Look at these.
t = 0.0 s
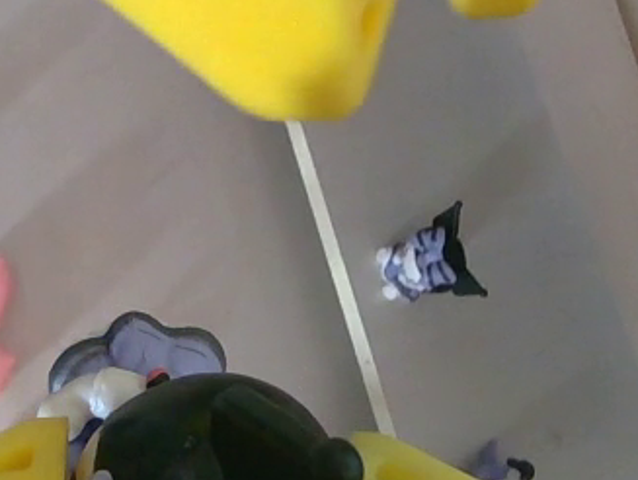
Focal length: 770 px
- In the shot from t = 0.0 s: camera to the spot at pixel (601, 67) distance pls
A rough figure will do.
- 702mm
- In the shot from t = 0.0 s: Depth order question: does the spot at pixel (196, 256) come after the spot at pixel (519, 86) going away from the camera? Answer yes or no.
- no
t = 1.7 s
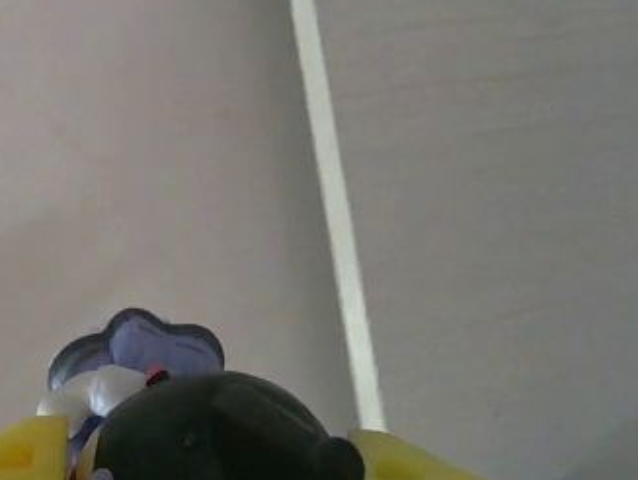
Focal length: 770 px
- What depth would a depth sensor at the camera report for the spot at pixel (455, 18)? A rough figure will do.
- 222mm
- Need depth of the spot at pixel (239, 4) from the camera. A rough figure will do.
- 264mm
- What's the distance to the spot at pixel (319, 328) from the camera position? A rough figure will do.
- 277mm
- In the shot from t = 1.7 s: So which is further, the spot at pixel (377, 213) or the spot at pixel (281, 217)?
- the spot at pixel (281, 217)
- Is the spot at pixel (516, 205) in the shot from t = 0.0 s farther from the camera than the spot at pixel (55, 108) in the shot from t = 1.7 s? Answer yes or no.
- yes
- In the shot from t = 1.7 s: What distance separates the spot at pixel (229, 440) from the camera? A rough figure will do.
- 77mm
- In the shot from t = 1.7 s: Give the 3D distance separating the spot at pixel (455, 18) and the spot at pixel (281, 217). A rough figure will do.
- 90mm
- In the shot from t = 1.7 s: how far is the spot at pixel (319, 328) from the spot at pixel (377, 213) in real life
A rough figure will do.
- 76mm
